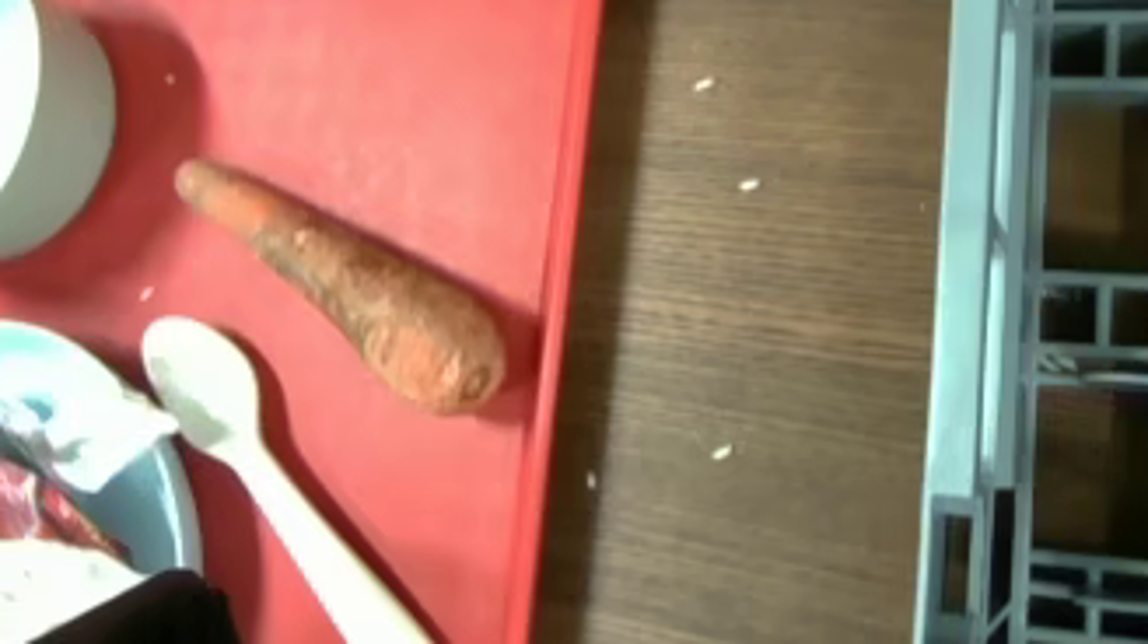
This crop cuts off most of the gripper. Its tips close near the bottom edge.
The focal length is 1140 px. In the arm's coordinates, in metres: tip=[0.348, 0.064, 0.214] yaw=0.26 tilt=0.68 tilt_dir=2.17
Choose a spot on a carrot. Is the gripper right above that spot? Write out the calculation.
Carrot: pixel (421, 334)
Spot straight below the gripper: (915, 533)
Gap right in the image ≈ -0.147 m
Gap up in the image ≈ 0.047 m
Image right, in the arm's axes = (cos(yaw), sin(yaw)) = (cos(0.26), sin(0.26)) = (0.966, 0.257)
Image up, in the arm's axes = (-sin(yaw), cos(yaw)) = (-0.257, 0.966)
Move = gap right × image right + gap up × image up = -0.147 × (0.966, 0.257) + 0.047 × (-0.257, 0.966) = (-0.154, 0.008) m
Goal = tip + move = (0.348, 0.064) + (-0.154, 0.008) = (0.194, 0.072) m
Distance to move = √((-0.154)² + 0.008²) = 0.154 m
Lined up (within 0.02 m)? 0.154 ≥ 0.02, so no
